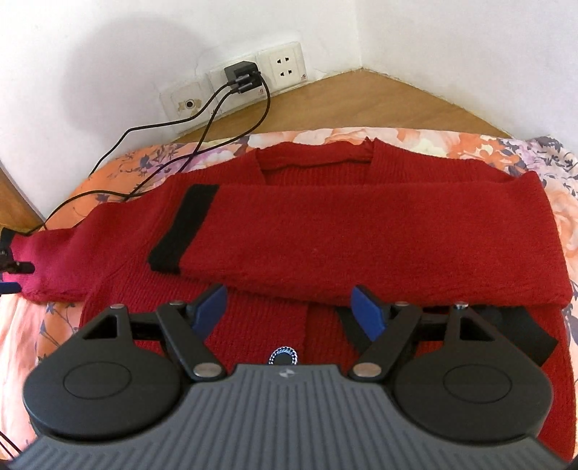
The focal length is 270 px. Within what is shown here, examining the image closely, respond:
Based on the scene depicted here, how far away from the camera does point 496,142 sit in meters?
0.26

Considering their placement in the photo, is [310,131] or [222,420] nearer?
[222,420]

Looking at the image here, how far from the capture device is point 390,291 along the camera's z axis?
0.16 metres

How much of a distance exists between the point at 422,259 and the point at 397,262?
0.059 feet

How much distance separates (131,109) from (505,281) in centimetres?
52.9

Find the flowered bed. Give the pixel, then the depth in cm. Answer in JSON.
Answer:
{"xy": [433, 139], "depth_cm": 29.0}

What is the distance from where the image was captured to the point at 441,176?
23.9cm

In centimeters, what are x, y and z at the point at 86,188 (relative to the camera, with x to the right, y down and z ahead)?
(-34.5, -6.5, 36.5)

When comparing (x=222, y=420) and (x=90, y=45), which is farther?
(x=90, y=45)

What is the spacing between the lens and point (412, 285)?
6.35 inches

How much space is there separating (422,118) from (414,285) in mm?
302

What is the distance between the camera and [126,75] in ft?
1.08

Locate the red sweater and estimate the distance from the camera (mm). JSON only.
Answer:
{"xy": [361, 231], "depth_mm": 215}

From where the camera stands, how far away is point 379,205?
0.757 feet

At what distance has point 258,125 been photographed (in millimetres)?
399

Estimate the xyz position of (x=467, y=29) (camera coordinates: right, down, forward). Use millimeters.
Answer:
(265, -290, 250)

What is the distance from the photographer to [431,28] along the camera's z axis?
306 millimetres

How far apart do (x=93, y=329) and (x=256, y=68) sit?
40.5cm

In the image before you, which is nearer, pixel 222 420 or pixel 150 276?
pixel 222 420
